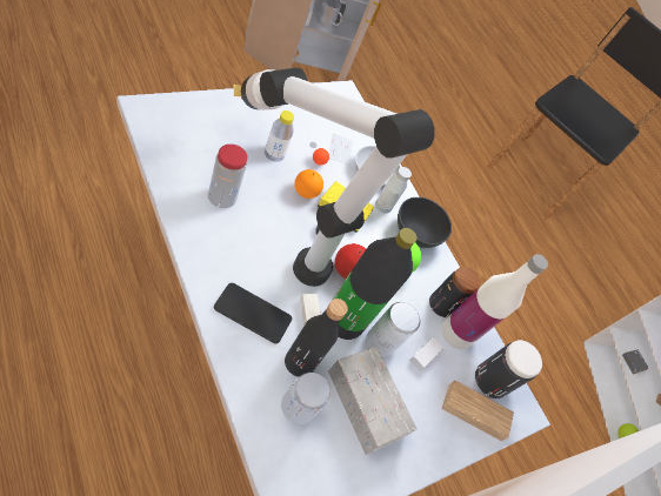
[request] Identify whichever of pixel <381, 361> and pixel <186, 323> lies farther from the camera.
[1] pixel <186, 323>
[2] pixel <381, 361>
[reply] 1
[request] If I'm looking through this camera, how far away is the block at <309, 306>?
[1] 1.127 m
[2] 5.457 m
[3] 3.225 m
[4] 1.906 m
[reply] 1
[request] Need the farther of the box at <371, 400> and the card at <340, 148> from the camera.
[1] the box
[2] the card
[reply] 2
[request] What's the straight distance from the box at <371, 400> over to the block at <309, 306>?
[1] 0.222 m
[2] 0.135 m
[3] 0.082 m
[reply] 1
